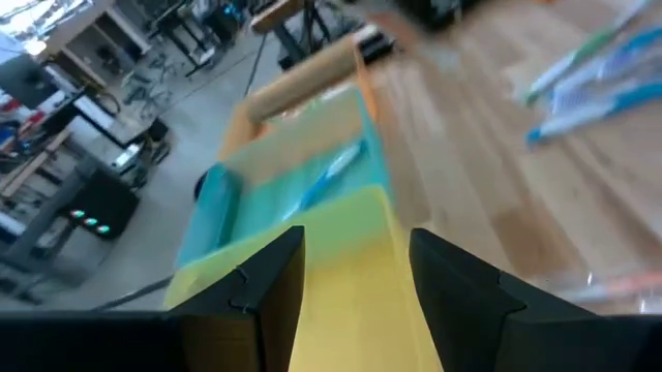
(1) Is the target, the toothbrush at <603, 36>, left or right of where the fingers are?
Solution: Right
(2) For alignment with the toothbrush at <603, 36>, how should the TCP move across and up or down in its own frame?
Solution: Right: 27.5cm / up: 8.7cm
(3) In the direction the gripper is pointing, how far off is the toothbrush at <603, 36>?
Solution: 29.0cm
